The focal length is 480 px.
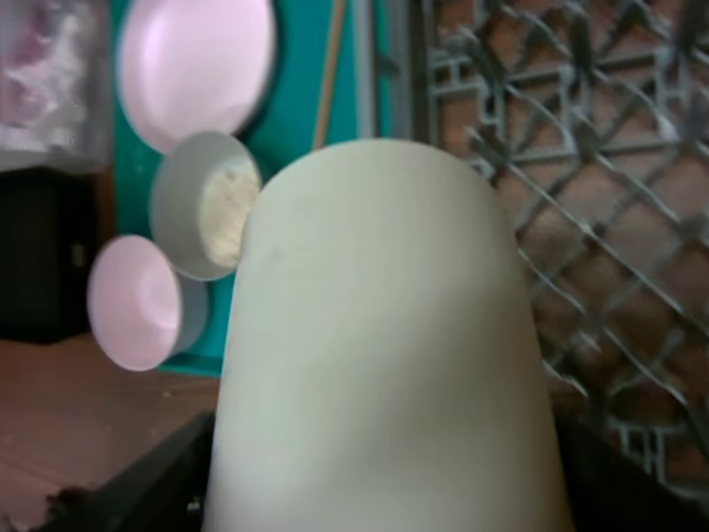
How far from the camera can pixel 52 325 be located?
0.563 m

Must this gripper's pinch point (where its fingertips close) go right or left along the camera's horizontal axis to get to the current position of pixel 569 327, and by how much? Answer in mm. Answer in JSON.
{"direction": "right", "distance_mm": 132}

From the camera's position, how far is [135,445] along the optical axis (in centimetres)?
51.5

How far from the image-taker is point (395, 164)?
92 millimetres

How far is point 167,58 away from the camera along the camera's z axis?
47.3cm

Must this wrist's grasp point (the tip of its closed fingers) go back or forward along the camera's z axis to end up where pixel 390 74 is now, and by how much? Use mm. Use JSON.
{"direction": "forward", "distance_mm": 194}

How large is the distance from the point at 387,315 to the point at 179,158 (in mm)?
381

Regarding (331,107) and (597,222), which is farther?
(331,107)

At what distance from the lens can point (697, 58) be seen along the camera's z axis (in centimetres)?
25.8

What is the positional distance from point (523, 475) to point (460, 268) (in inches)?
1.33

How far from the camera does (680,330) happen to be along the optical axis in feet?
0.876

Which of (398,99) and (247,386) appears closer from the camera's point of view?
(247,386)

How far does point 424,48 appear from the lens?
0.316 m

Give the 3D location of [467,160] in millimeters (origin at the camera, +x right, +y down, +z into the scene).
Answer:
(79, -73, 328)

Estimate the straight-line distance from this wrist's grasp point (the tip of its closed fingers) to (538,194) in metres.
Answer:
0.251

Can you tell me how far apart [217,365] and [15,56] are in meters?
0.376

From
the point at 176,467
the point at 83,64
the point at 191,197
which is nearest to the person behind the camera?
the point at 176,467

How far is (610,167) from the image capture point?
28.0 centimetres

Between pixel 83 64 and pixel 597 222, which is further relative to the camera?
pixel 83 64

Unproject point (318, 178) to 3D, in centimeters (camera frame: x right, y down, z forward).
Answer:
(-0.7, -1.7, 9.1)

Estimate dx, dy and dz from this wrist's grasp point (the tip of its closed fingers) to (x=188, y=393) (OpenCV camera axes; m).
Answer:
(-0.166, 0.089, 0.380)

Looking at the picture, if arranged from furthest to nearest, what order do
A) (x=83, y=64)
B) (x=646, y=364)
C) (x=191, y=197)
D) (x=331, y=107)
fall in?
(x=83, y=64), (x=191, y=197), (x=331, y=107), (x=646, y=364)

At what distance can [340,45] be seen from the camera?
1.245 ft

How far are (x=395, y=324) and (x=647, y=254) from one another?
264 mm

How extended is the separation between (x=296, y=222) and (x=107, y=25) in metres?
0.540

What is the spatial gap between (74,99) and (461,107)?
0.408 meters

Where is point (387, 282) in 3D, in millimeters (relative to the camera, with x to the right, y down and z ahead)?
(6, 3, 78)
